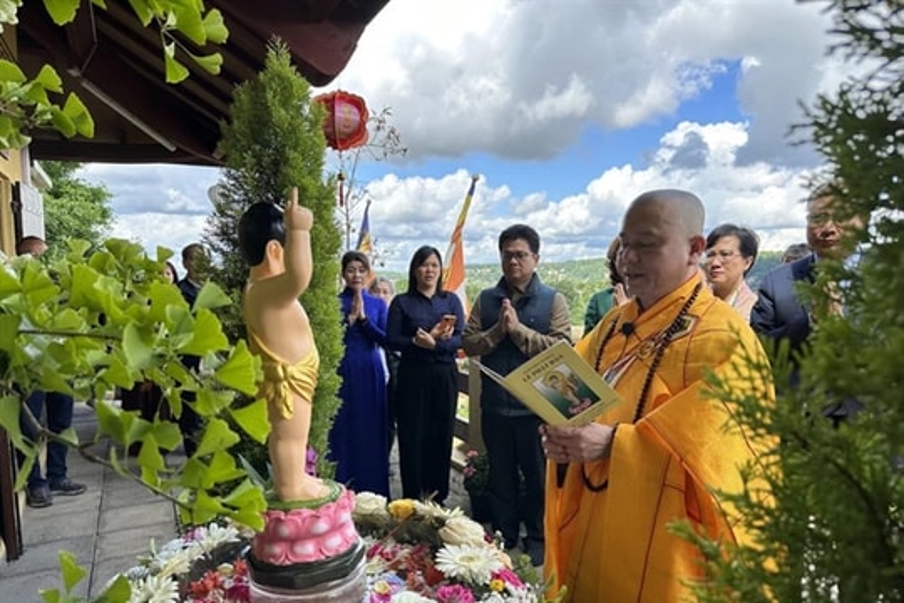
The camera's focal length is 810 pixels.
Can you tell how far the green tree @ <272, 173> is from the camera?
A. 0.8 meters B. 7.8 meters C. 3.6 meters D. 1.7 meters

C

Can you tell how far the red lantern is from the camera?
A. 6.2 meters B. 4.4 meters

B

Can you tell how far the spot at <623, 379> is from the camera?
A. 2.4 meters B. 1.2 meters C. 4.8 meters

A

Can you tell how far the man with glasses @ <506, 349> is from the camera?
A. 8.6 meters B. 3.9 meters

B

Can you tell how far the spot at <208, 335> is from the camera?
A. 3.1 meters B. 2.0 meters C. 1.4 meters D. 4.7 meters

C

Can you tell how far the spot at <235, 193> is from the camera?
A. 3.6 meters B. 2.0 meters

A

